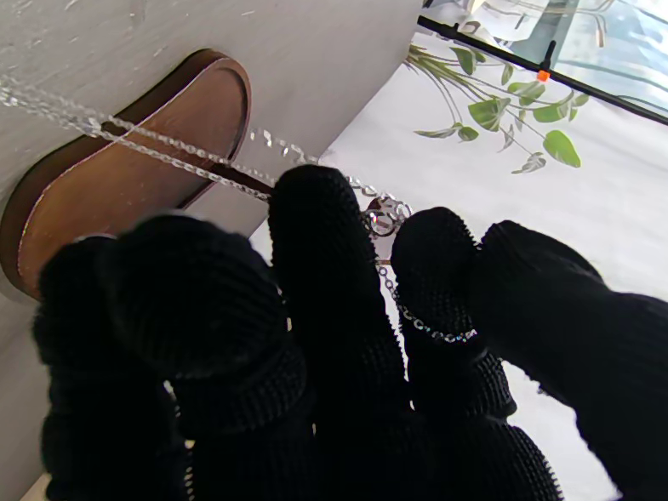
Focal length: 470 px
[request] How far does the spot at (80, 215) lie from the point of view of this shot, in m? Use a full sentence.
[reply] The range from the camera to the spot at (80, 215) is 0.318 metres.
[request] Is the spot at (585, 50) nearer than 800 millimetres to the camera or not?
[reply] no
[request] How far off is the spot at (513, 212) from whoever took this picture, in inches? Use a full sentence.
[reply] The spot at (513, 212) sits 30.5 inches from the camera.
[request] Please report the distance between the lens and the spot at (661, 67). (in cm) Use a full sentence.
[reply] Along the camera's viewing axis, the spot at (661, 67) is 147.2 centimetres out.
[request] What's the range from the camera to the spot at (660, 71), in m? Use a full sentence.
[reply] Relative to the camera, the spot at (660, 71) sits at a depth of 1.459 metres.
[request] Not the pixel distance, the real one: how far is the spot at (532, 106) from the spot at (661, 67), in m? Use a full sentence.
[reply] A string stretched from the spot at (532, 106) to the spot at (661, 67) would measure 0.871 metres.
